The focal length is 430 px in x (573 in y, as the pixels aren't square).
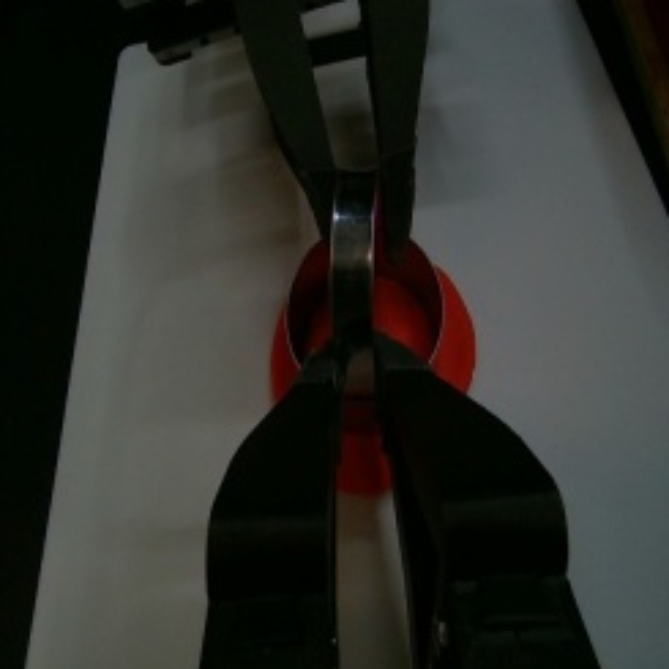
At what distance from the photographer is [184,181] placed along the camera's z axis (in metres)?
0.204

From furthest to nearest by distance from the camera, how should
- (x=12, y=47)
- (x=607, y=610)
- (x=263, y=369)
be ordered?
1. (x=12, y=47)
2. (x=263, y=369)
3. (x=607, y=610)

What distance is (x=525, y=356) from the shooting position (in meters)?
0.162

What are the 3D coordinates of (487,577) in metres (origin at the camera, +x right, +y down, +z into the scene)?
(0.025, 0.030, 0.070)

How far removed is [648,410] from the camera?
0.151m

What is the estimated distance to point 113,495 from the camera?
6.36 inches

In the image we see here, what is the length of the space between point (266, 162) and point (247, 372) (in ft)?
0.263

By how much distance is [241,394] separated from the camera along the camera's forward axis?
16.9 cm

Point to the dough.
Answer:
(440, 334)

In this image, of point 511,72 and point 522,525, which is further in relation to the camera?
point 511,72

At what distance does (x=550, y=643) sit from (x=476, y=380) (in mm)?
101

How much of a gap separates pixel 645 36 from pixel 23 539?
312mm

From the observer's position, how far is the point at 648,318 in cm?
16.1

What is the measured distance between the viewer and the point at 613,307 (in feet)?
0.537

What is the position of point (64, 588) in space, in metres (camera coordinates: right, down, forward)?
(-0.098, 0.069, 0.153)

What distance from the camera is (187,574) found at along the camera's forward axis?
0.494 feet

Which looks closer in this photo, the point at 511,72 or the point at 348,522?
the point at 348,522
